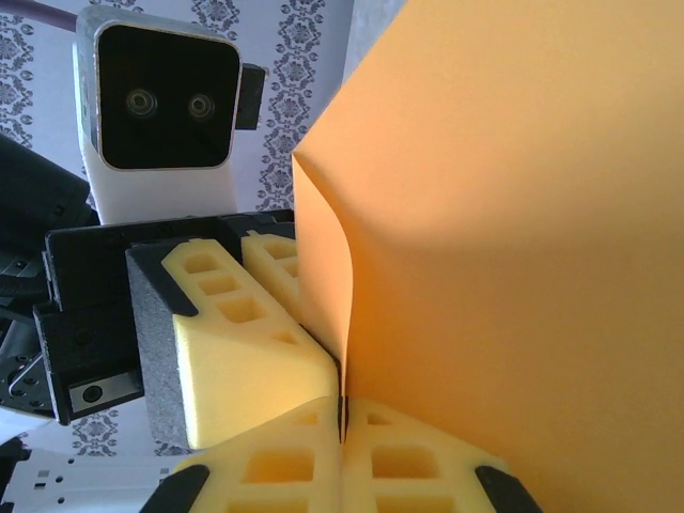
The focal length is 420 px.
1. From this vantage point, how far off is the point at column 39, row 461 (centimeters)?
38.5 cm
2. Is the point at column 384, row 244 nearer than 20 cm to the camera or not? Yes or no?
Yes
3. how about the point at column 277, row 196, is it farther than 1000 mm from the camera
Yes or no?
No
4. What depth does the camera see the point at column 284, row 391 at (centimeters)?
9.5 cm
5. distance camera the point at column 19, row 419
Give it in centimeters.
24.8 cm
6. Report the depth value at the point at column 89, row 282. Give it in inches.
5.2 in
